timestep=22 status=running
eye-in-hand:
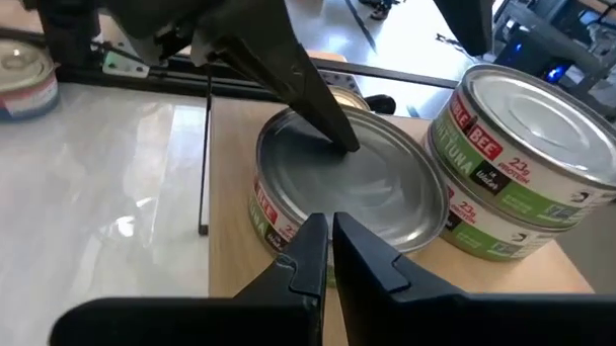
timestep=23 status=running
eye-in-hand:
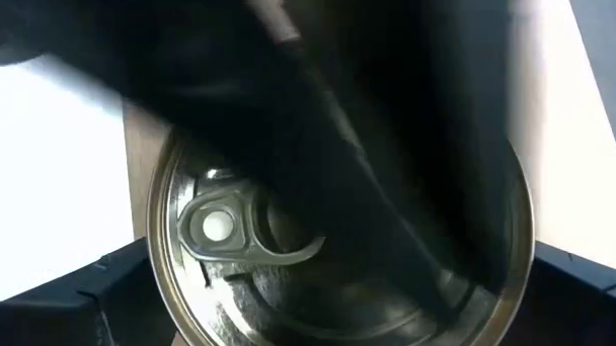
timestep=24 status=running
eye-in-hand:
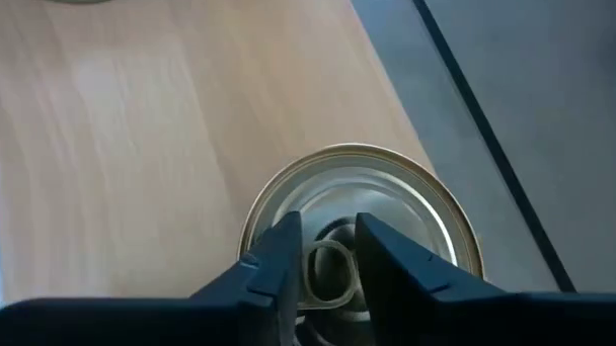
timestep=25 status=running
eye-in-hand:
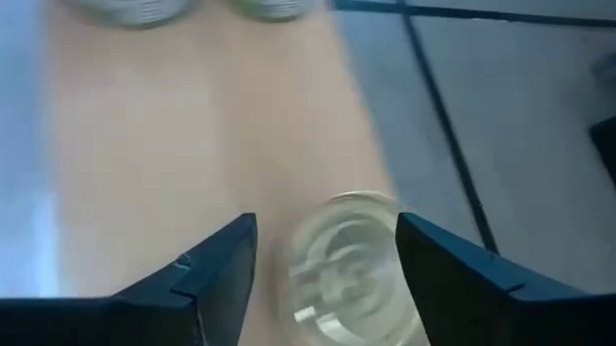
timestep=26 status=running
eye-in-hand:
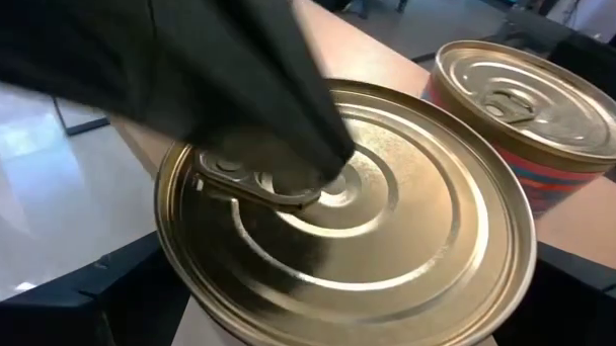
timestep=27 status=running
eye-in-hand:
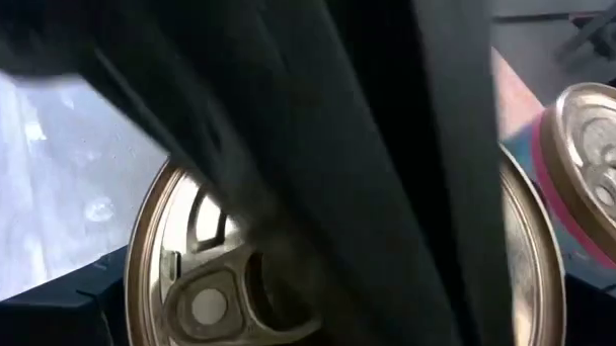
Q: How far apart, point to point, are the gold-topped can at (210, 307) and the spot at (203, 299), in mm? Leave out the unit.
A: 2
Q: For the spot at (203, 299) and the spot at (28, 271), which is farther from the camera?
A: spot at (28, 271)
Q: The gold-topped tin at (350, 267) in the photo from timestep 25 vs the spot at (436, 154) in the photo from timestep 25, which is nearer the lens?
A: gold-topped tin at (350, 267) in the photo from timestep 25
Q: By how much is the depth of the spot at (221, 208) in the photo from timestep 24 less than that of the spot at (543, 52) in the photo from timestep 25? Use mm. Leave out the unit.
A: 1857
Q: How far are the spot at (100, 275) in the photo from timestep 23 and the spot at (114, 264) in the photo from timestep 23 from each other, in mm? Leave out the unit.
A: 5
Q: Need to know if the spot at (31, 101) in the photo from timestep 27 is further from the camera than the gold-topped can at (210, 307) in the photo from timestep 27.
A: yes
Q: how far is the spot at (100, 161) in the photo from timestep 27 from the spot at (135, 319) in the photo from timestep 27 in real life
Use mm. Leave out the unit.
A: 220
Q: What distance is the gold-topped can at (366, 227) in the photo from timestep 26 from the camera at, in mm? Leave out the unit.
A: 78
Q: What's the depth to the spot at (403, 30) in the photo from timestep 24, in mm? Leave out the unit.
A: 1176
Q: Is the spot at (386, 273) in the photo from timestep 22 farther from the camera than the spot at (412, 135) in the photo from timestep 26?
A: no
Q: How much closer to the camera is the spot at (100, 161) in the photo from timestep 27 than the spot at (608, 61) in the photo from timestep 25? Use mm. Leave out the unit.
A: 1904
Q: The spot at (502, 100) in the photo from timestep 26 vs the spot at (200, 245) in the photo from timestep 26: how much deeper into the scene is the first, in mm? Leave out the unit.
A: 67
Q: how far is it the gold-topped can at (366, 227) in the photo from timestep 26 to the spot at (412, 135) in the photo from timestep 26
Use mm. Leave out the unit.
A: 32
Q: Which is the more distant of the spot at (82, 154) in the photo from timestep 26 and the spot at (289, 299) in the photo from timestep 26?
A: spot at (82, 154) in the photo from timestep 26
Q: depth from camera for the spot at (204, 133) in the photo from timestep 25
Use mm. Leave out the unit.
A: 194
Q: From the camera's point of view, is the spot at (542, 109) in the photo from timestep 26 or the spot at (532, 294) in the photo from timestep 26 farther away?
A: spot at (542, 109) in the photo from timestep 26
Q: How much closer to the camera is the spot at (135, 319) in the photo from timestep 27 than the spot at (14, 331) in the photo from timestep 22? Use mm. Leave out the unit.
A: 144
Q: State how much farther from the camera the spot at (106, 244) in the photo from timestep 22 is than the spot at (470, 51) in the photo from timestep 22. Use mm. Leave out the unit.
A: 101
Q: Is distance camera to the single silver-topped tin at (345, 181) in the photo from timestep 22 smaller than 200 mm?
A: yes
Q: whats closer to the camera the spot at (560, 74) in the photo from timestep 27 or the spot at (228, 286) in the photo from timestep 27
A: spot at (228, 286) in the photo from timestep 27
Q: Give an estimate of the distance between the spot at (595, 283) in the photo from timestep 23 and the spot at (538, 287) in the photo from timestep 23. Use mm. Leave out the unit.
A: 11
